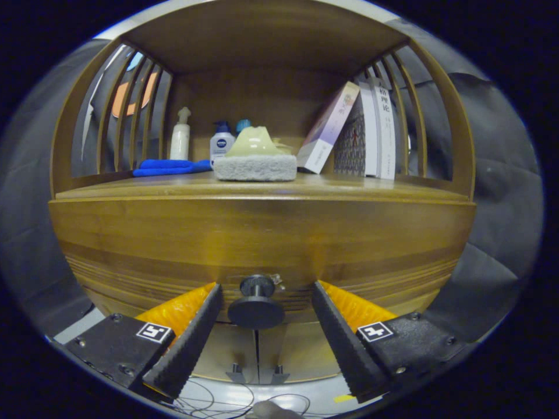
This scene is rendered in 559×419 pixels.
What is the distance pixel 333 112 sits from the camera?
0.288m

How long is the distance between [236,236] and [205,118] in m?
0.450

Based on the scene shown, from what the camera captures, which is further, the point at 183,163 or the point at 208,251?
the point at 183,163

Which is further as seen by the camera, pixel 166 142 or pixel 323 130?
pixel 166 142

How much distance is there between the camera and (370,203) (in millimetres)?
128

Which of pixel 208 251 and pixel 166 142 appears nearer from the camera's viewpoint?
pixel 208 251

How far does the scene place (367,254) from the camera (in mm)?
144

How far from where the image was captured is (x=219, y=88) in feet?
1.284

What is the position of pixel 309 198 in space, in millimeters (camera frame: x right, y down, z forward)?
(20, -8, 123)

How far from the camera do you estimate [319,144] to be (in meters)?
0.304

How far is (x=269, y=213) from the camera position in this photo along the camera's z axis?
0.124 meters

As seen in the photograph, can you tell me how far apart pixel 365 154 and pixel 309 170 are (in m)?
0.120

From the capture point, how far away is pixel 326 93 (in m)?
0.423

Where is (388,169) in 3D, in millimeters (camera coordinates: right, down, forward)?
(215, -90, 317)

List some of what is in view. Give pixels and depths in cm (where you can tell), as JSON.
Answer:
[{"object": "countertop", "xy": [263, 184]}, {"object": "drawer", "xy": [263, 244], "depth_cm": 13.1}, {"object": "blue cloth", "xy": [169, 167], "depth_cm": 30.9}, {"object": "knob", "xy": [256, 302]}]

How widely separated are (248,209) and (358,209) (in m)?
0.078

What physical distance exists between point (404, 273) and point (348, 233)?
10.9 centimetres

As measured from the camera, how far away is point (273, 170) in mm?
145
